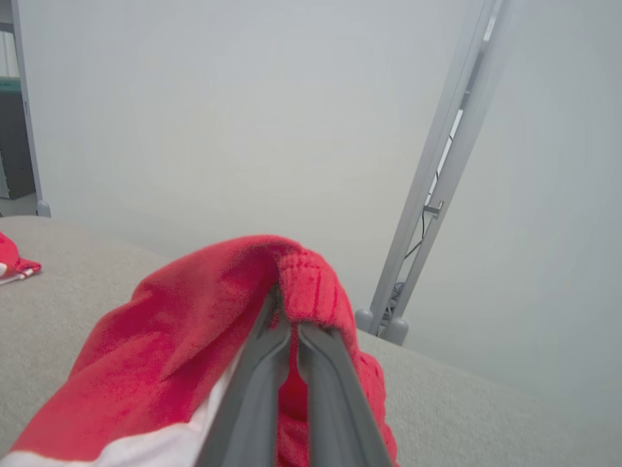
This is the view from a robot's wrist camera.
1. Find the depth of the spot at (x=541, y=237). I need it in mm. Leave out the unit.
556
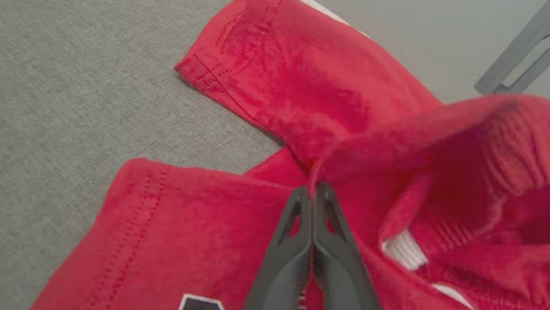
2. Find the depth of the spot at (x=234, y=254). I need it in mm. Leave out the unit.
113
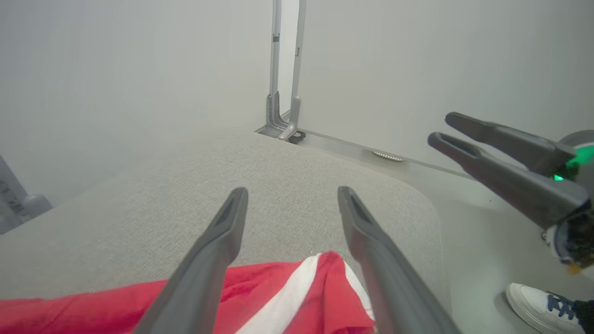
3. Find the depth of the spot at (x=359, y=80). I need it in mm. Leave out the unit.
984
